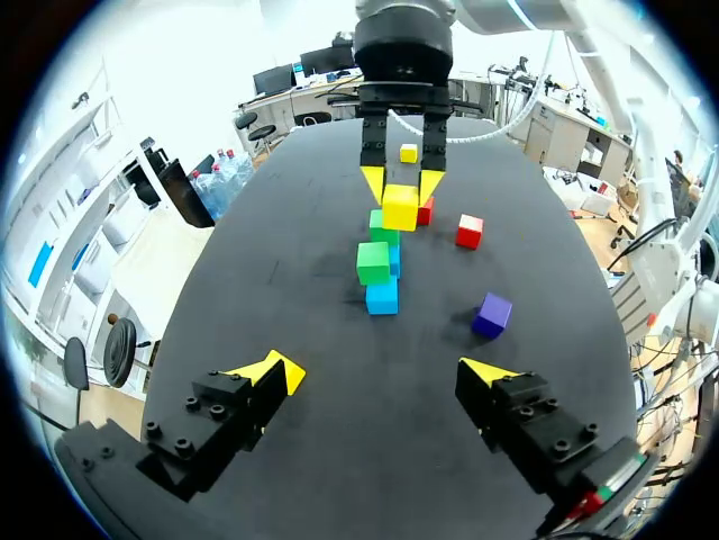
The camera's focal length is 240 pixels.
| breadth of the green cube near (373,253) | 1.2 in. |
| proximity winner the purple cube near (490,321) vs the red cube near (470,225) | The purple cube. |
